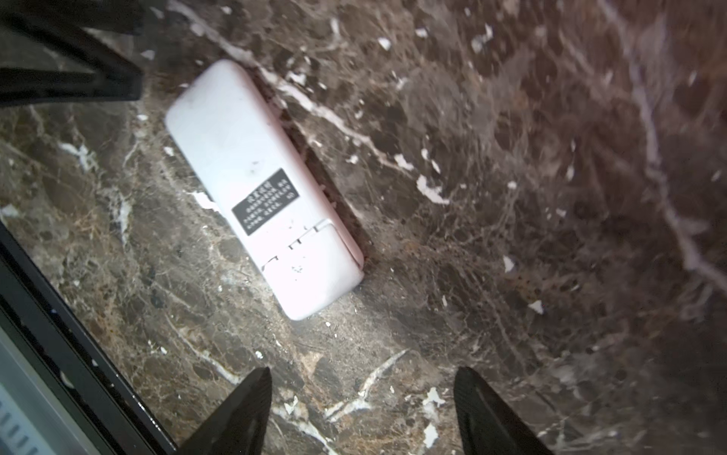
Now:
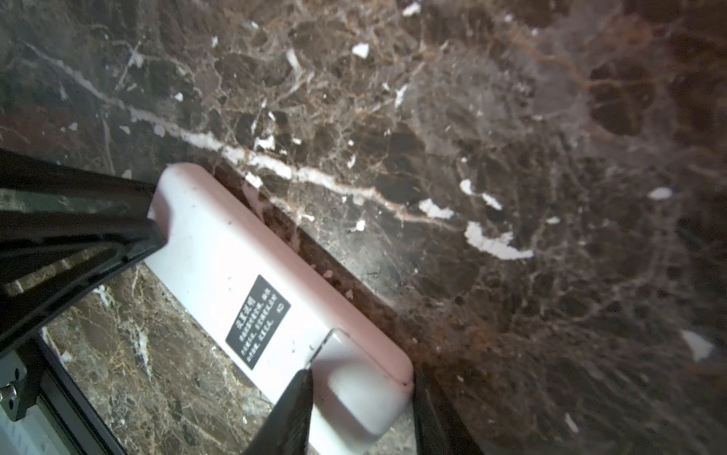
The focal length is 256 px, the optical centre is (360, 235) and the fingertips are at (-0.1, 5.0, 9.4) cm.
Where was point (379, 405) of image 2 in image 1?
[339, 279]
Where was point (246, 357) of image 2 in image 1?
[247, 225]
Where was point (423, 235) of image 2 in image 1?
[392, 176]
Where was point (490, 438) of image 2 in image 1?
[400, 308]
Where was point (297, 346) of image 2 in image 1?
[294, 224]
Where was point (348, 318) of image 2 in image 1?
[334, 217]
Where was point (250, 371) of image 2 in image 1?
[247, 237]
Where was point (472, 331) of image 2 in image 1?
[406, 242]
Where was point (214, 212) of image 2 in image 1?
[256, 110]
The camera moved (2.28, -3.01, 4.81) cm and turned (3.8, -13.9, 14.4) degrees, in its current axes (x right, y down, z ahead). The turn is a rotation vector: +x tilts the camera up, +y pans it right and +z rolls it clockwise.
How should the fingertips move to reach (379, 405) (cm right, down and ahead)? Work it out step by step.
Same point in image 1: (339, 279)
Lens distortion: small
With the camera's turn undone = (339, 279) rotated by (-3.8, 13.9, -14.4) degrees = (415, 293)
Parallax in y = 293 − 405 = -112 px
Pixels from centre = 293 − 235 = 58 px
Depth = (focal length × move down − pixels from centre × move ahead) / parallax = (256 × (-3.01) − 58 × 4.81) / (-112) = (-770.56 − 278.98) / (-112) = -1049.54 / (-112) = 9.4 cm
Right of the camera ≈ 0.7 cm
Down from the camera ≈ 5.8 cm
Offset = (right, down, depth) − fingertips = (0.7, 5.8, 9.4) − (-0.1, 5.0, 9.4) = (0.8, 0.8, 0.0) cm
Between the fingers? yes
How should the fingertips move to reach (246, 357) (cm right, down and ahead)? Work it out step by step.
Same point in image 1: (247, 225)
Lens distortion: small, but non-square pixels can throw off triangulation
Depth by eye ≈ 10.4 cm
Right of the camera ≈ -4.7 cm
Down from the camera ≈ 4.6 cm
Offset = (right, down, depth) − fingertips = (-4.7, 4.6, 10.4) − (-0.1, 5.0, 9.4) = (-4.6, -0.4, 1.0) cm
Between the fingers? maybe
